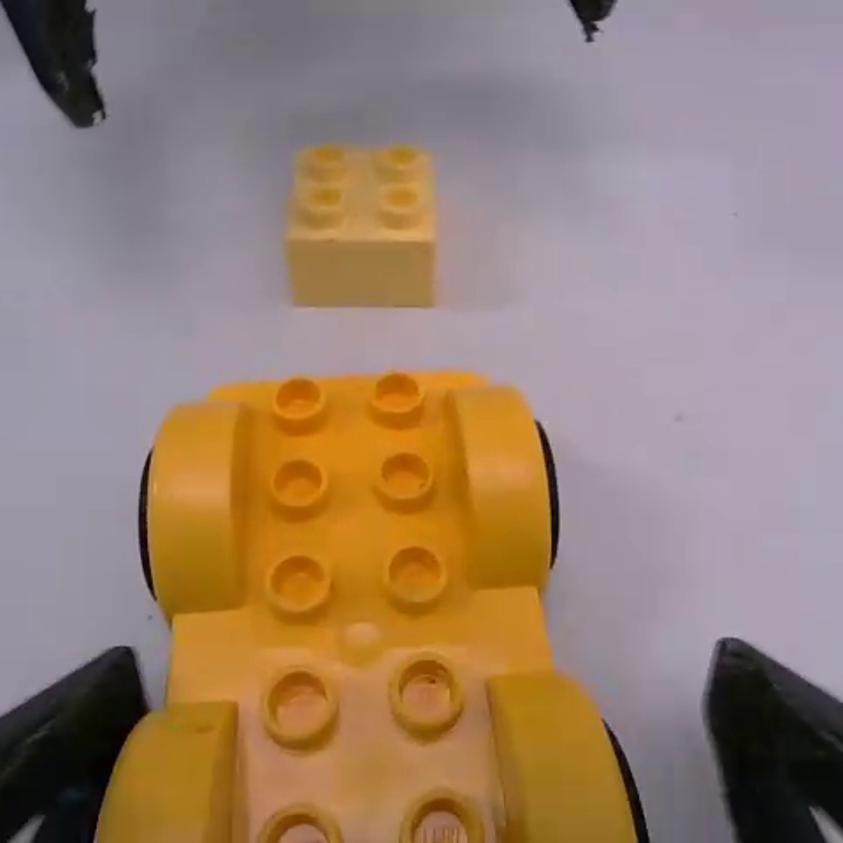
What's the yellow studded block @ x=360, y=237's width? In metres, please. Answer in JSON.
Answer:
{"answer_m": 0.031}
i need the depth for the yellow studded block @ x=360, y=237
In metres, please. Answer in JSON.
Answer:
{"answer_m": 0.145}
